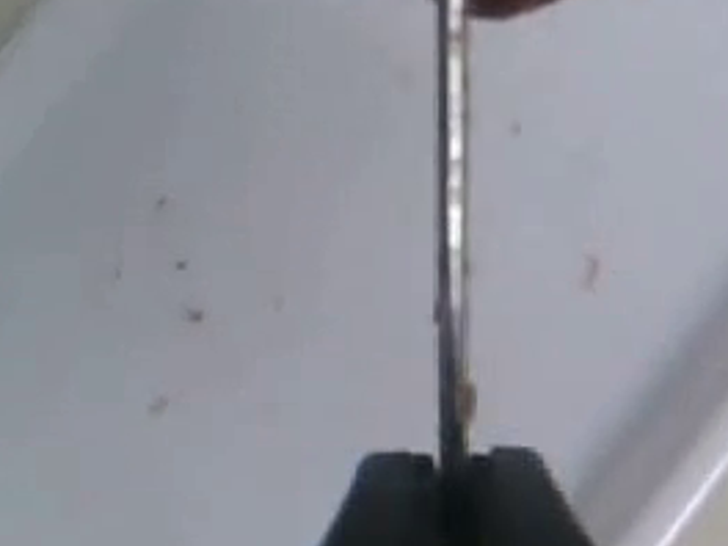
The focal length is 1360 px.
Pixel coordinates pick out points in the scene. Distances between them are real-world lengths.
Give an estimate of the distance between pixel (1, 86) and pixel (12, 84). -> 3 mm.
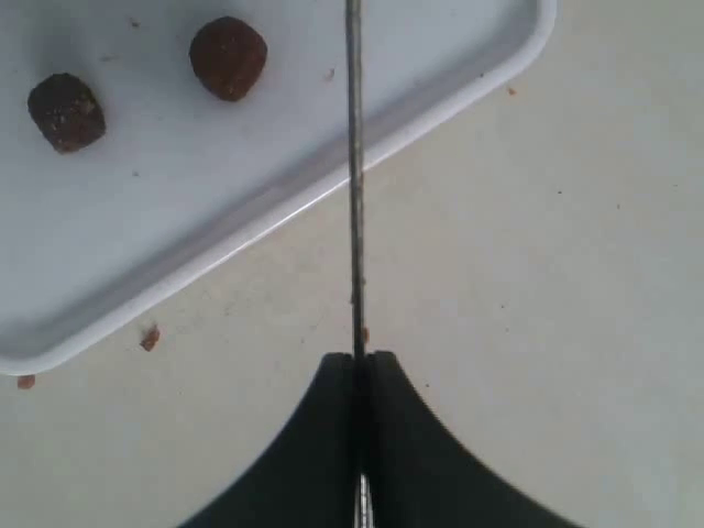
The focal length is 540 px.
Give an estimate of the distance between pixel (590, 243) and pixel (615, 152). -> 35 mm.
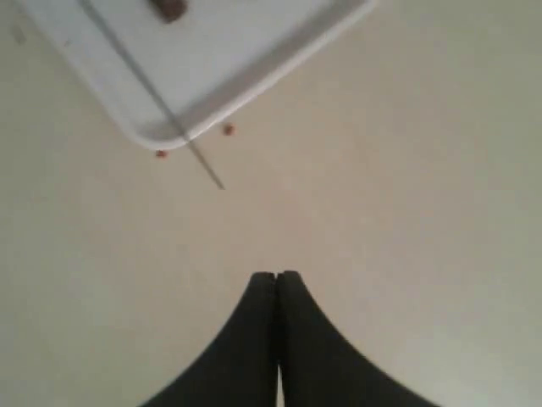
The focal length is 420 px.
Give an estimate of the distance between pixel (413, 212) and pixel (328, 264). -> 74 mm.
